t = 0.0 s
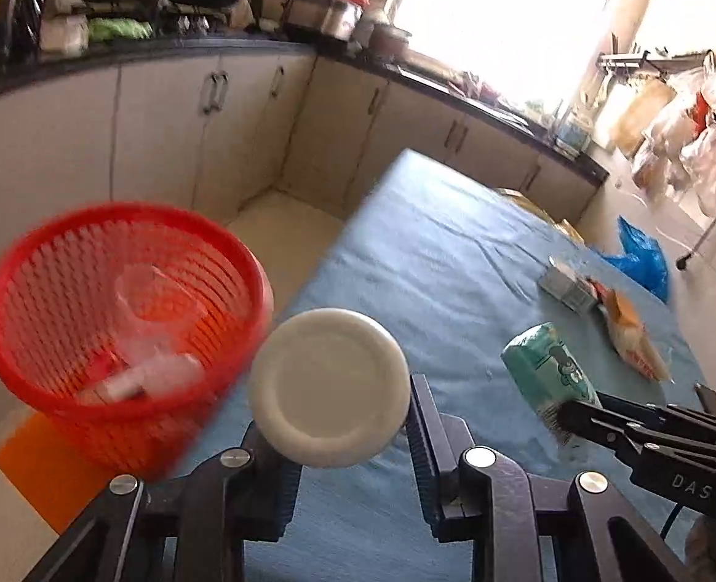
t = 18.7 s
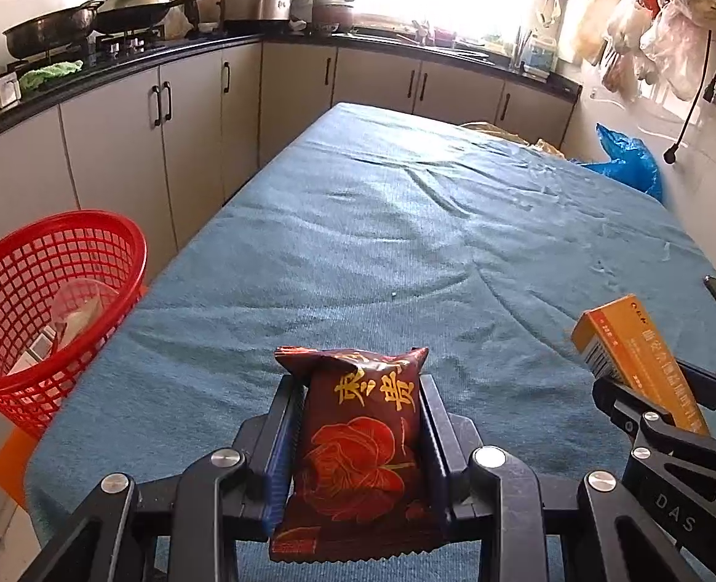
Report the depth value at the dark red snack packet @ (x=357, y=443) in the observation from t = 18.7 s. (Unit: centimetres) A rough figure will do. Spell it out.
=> nine centimetres
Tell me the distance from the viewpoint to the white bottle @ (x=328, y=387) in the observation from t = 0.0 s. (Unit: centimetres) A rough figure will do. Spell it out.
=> seven centimetres
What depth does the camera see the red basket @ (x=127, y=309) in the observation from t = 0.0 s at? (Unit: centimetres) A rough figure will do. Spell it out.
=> twenty-six centimetres
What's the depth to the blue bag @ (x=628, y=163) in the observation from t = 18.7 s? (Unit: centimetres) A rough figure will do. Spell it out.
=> seventy-seven centimetres
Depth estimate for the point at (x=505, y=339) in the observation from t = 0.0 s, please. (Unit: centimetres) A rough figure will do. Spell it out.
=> thirty-three centimetres
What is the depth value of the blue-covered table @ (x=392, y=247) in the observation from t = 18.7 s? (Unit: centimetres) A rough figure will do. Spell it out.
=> thirty centimetres
